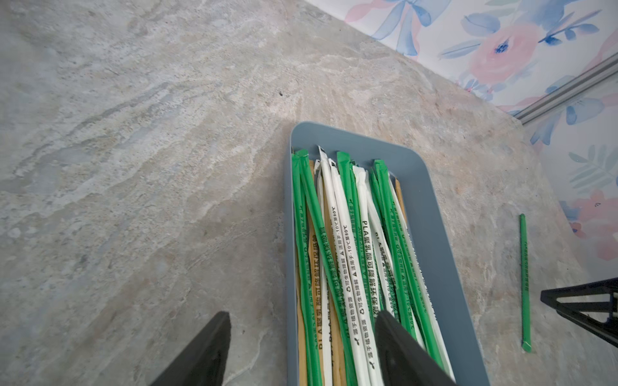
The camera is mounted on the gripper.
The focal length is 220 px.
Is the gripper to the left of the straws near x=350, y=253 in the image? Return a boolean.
true

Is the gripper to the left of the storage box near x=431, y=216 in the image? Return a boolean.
true

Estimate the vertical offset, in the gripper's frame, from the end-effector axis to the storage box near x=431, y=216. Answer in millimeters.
down: 50 mm

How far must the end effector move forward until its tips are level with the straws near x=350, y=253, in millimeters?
97 mm

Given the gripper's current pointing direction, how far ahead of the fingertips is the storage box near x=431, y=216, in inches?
6.2 in

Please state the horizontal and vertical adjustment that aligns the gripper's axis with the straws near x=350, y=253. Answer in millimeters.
right: 43 mm, then down: 50 mm

